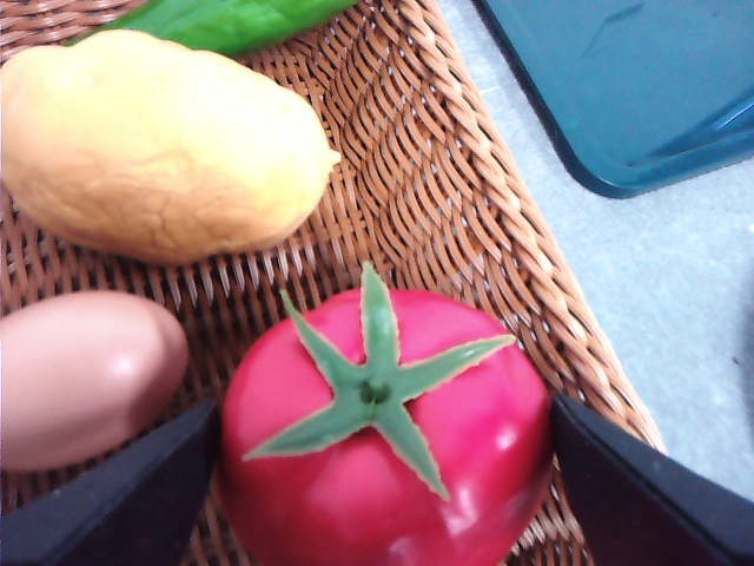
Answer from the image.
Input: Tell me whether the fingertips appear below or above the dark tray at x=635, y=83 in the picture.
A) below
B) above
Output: A
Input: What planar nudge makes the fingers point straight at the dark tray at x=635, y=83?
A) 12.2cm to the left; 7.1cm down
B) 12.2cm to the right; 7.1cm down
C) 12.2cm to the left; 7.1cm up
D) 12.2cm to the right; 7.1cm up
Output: D
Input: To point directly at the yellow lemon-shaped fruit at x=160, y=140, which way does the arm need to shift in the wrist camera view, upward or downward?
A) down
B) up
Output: B
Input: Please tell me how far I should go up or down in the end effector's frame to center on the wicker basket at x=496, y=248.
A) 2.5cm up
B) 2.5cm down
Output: A
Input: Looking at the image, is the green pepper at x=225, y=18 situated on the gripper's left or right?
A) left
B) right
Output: A
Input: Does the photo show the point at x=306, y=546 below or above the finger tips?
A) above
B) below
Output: B
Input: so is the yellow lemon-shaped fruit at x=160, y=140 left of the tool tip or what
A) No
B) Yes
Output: B
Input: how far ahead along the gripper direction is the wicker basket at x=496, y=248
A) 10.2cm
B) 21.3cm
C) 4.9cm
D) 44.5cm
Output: C
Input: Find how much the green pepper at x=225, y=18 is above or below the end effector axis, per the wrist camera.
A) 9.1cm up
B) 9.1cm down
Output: A
